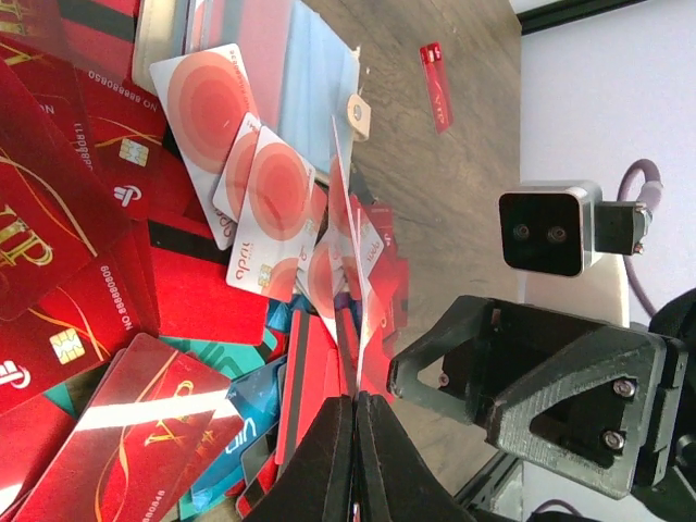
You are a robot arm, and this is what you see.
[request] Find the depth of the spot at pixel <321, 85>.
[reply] 27.1 centimetres
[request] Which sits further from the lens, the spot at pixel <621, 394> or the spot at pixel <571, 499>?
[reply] the spot at pixel <571, 499>
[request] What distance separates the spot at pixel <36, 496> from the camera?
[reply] 14.6 centimetres
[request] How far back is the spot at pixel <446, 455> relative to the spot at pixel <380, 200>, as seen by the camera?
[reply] 11.5 centimetres
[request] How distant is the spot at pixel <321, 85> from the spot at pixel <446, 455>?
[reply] 39.5 centimetres
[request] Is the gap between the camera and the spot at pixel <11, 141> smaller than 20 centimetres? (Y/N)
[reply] Y
